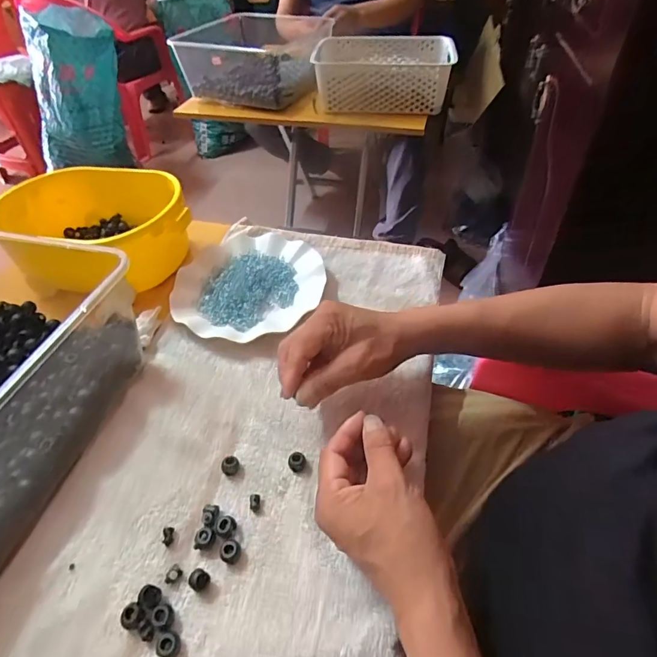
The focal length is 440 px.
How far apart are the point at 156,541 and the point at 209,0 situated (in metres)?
1.818

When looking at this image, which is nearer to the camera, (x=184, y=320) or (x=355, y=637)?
(x=355, y=637)

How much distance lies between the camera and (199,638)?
0.336m

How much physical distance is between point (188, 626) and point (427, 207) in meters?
1.262

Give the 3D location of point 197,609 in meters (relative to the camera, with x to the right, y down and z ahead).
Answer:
(-0.094, 0.198, 0.346)

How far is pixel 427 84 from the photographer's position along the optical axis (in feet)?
2.883

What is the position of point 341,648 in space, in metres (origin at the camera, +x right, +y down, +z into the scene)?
(0.009, 0.211, 0.327)

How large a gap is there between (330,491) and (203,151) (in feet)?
6.174

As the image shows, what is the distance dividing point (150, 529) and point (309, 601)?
0.462ft

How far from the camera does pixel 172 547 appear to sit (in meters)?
0.374

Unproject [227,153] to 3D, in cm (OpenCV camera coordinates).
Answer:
(-46.0, -80.6, 191.1)

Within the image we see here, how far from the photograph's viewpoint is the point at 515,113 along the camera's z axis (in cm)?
122.3

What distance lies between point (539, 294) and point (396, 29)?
4.628 ft

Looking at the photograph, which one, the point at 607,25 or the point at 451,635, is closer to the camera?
the point at 451,635

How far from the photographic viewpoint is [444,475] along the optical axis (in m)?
0.452

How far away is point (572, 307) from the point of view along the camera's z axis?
404mm

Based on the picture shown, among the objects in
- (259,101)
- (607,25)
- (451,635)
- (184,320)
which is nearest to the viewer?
(451,635)

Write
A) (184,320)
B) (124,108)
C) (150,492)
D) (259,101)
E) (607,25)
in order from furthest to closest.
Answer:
1. (124,108)
2. (259,101)
3. (607,25)
4. (184,320)
5. (150,492)

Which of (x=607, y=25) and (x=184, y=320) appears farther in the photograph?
(x=607, y=25)

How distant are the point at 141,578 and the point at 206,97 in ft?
3.251

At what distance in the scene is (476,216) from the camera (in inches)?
55.14

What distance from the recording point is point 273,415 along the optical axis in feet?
1.446

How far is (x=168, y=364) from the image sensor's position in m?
0.484
